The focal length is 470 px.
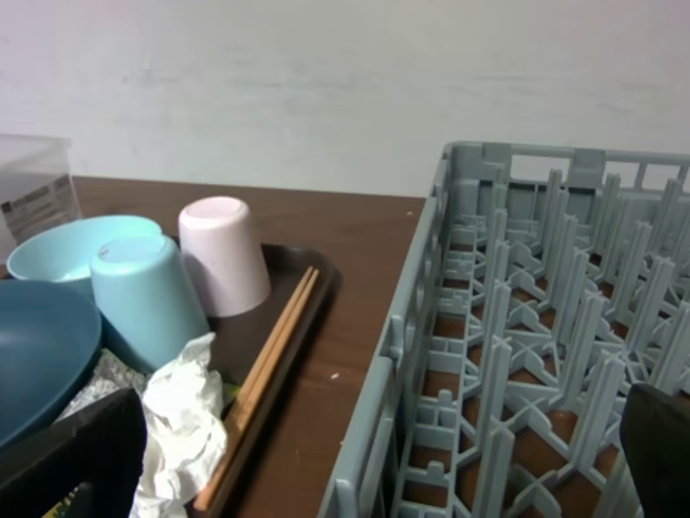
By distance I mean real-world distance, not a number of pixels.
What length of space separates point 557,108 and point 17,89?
2.341ft

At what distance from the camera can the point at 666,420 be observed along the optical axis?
7.8cm

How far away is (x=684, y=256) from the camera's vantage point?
0.401 metres

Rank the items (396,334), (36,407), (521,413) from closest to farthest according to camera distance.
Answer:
(396,334), (521,413), (36,407)

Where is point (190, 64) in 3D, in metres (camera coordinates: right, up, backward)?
(-0.193, 0.245, -0.601)

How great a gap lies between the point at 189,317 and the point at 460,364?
19.5cm

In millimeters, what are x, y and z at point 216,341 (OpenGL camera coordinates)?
(-100, -65, -375)

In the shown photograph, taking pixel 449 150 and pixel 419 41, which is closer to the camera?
pixel 449 150

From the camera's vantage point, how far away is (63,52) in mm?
633

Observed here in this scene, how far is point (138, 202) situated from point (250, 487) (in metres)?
0.470

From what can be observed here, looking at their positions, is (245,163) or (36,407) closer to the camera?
(36,407)

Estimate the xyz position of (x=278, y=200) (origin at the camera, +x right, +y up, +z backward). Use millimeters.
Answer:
(-86, 76, -619)

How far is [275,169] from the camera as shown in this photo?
64.8 cm

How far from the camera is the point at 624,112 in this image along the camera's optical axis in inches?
19.91

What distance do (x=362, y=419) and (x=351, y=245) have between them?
0.336m

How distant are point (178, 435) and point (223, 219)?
0.166m

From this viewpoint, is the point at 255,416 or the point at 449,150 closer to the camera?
the point at 255,416

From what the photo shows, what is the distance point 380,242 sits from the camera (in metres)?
0.510

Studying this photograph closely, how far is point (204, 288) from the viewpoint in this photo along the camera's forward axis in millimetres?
381

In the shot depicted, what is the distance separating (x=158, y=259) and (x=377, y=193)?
36.1 cm

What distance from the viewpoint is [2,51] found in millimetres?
651

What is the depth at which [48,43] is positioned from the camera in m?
0.631

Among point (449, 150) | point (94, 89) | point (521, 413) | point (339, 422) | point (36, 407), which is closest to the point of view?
point (521, 413)
